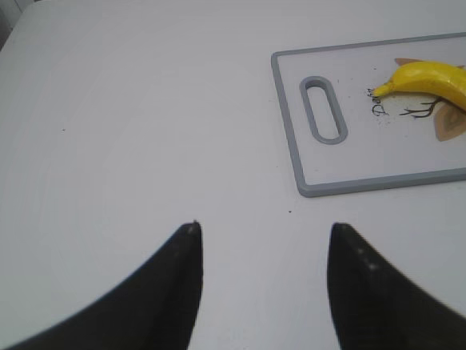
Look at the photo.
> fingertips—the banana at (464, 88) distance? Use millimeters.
393 mm.
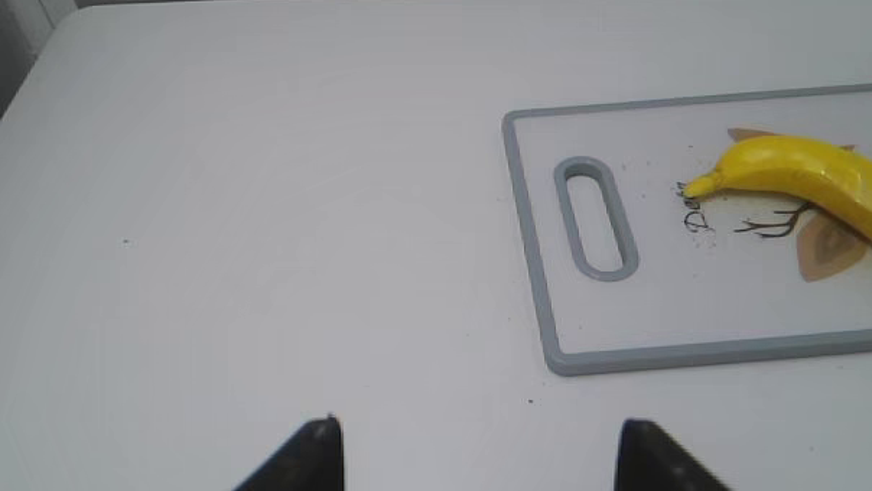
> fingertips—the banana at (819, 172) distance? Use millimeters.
395 mm.
